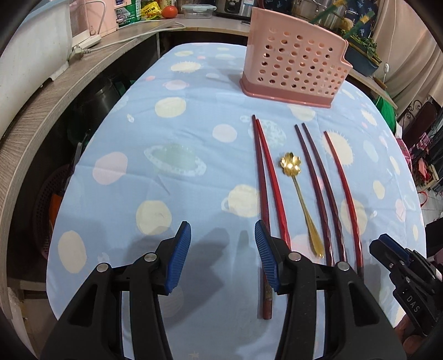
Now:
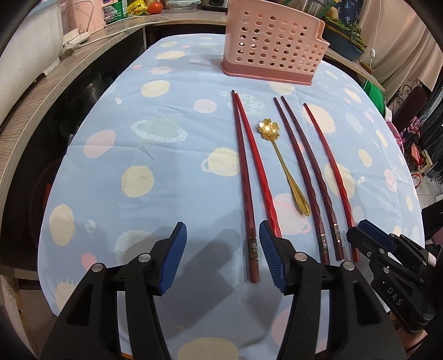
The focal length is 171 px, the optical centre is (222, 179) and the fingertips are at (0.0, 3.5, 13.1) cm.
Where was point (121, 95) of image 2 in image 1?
[133, 112]
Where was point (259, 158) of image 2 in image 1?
[279, 195]
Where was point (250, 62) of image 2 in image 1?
[271, 83]
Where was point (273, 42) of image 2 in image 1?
[297, 63]
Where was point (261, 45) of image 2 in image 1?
[284, 65]
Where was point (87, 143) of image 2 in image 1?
[96, 165]
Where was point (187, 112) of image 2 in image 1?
[205, 140]
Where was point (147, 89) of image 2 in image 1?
[162, 107]
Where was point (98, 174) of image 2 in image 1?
[109, 204]
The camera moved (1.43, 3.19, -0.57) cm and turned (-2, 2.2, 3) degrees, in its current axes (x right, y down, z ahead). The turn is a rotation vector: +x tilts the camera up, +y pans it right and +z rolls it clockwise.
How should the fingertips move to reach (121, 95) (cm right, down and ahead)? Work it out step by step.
Match in image 1: (133, 112)
Lens distortion: too large to triangulate
Depth ≈ 20.7 cm
Right of the camera ≈ -15.6 cm
Down from the camera ≈ -13.0 cm
Offset = (right, down, depth) - fingertips = (-15.6, -13.0, 20.7) - (0.0, 3.5, 13.1) = (-15.6, -16.5, 7.6) cm
Is that point where the fingertips would close? no
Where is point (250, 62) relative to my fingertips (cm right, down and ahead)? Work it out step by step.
Match in image 1: (271, 83)
Lens distortion: too large to triangulate
Depth ≈ 23.2 cm
Right of the camera ≈ 4.7 cm
Down from the camera ≈ -19.5 cm
Offset = (right, down, depth) - fingertips = (4.7, -19.5, 23.2) - (0.0, 3.5, 13.1) = (4.7, -23.0, 10.1) cm
Is that point where the fingertips would close? no
